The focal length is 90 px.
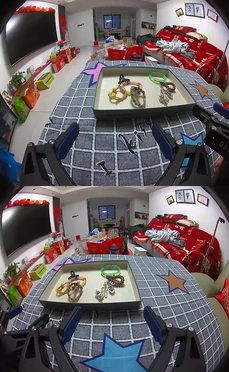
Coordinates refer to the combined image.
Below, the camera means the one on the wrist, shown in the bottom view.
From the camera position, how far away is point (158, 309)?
8.12 inches

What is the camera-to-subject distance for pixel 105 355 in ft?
0.42

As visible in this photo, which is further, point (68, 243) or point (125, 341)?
point (68, 243)

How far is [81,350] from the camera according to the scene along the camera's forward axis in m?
0.13

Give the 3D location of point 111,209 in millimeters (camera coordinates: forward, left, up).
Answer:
(4227, 17, 4798)

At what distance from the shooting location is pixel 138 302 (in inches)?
7.63

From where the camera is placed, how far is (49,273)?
0.36 m

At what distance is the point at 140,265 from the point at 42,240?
284.6cm

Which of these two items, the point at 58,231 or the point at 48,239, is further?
the point at 58,231

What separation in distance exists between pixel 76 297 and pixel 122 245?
797 mm

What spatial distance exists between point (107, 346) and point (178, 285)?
0.32 meters

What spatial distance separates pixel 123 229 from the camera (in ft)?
15.82

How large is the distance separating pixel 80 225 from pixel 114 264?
4663 mm

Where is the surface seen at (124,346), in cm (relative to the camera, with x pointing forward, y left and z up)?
(14.4, -2.5, -12.5)

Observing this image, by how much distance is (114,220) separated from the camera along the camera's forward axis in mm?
4700

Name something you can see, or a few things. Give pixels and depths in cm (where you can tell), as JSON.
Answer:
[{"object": "tray", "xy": [91, 307], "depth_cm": 19.9}, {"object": "red-covered sofa", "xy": [187, 242]}]

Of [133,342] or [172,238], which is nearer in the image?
[133,342]

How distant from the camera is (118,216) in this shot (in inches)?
178.44
